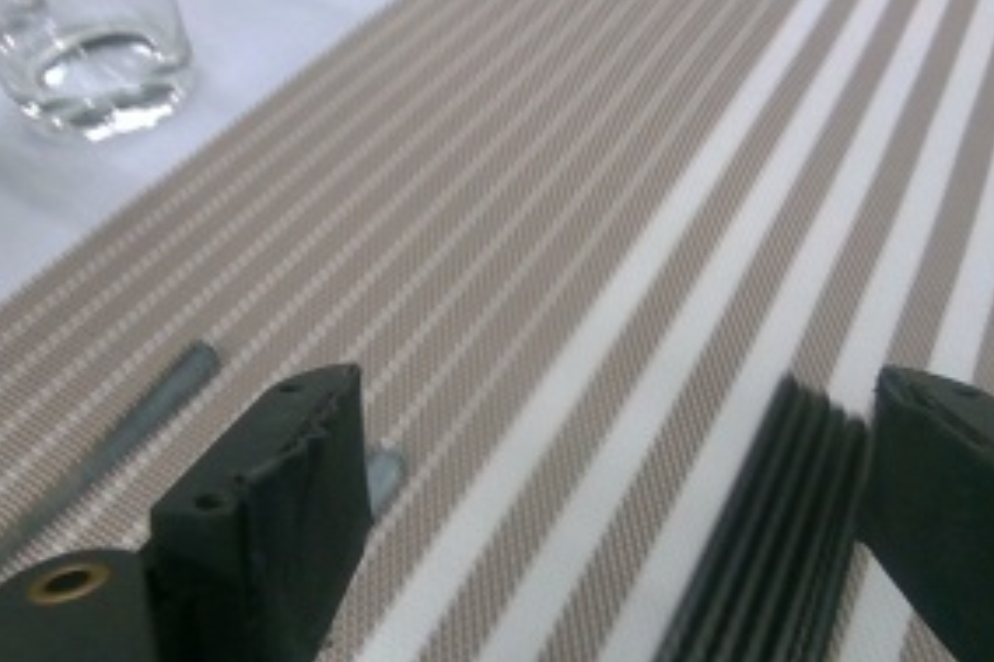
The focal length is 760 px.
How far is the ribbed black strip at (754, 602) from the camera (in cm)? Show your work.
True size ~ 3.1 cm
Opposite edges: (695, 575), (829, 636)
Size in the image = sqrt((829 - 695)**2 + (636 - 575)**2) = 147 px
Depth = focal length * true size / size in the image = 760 * 3.1 / 147 = 16.0 cm
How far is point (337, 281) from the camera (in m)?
0.225
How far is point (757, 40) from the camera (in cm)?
30.4
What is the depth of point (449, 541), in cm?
17.8
